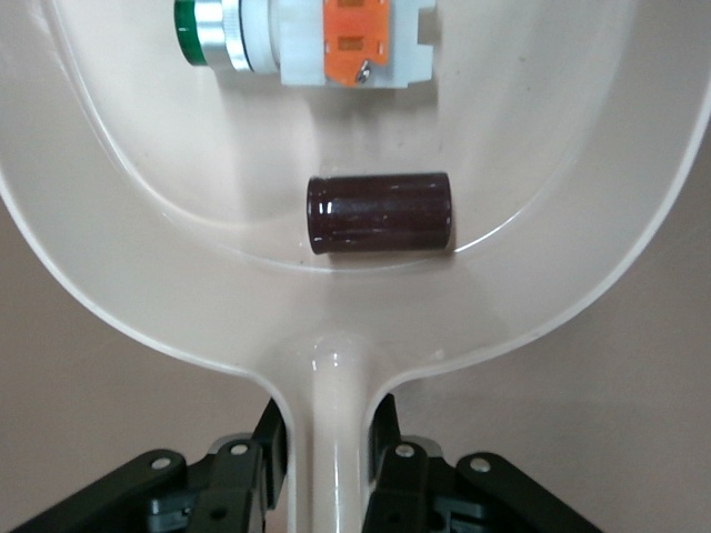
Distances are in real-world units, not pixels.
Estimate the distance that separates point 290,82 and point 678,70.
My estimate is 12.8 cm.
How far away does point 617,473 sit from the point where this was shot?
Depth: 24.3 cm.
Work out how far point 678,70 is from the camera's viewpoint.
About 13.3 cm from the camera.
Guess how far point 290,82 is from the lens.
It's 15.9 cm away.
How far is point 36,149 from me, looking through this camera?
I'd estimate 13.7 cm.
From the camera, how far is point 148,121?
Roughly 17.0 cm.
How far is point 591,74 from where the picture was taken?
I'd say 15.4 cm.
